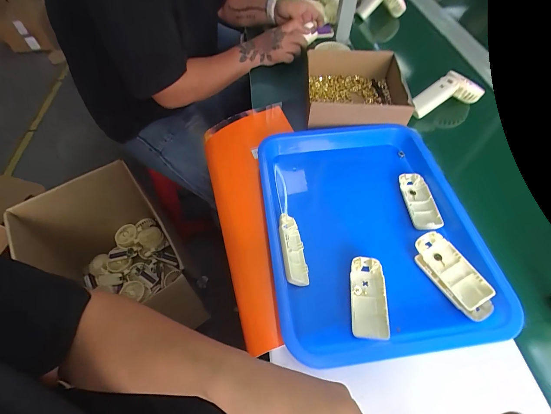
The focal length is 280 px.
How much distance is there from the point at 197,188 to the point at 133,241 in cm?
55.0

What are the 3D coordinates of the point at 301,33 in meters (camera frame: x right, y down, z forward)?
(0.062, -0.419, 0.673)

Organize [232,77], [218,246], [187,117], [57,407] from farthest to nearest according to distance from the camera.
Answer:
[218,246] > [187,117] > [232,77] > [57,407]

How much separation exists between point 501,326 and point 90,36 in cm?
82.9

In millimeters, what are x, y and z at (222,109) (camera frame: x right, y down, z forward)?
(-146, -270, 773)

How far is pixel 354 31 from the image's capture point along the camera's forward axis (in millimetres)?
889

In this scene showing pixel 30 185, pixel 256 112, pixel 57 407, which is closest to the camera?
pixel 57 407

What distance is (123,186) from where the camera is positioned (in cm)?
105.8

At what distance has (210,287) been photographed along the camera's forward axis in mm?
1074

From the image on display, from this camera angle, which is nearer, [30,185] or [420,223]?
[420,223]

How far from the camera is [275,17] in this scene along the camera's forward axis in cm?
70.3

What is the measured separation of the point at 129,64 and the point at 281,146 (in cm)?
38.8

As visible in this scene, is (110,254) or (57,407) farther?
(110,254)

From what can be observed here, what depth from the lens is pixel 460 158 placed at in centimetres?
127.2

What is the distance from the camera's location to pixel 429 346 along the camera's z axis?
32.4 cm

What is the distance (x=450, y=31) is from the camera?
1249mm

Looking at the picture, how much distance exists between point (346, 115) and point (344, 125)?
0.068 ft

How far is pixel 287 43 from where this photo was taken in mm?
654

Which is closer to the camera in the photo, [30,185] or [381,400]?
[381,400]

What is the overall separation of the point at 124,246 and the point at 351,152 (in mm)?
973

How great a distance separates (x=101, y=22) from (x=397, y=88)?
1.905 ft

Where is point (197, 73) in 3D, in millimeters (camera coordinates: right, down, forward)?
(-169, -289, 603)

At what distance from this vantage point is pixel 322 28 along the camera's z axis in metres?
0.78
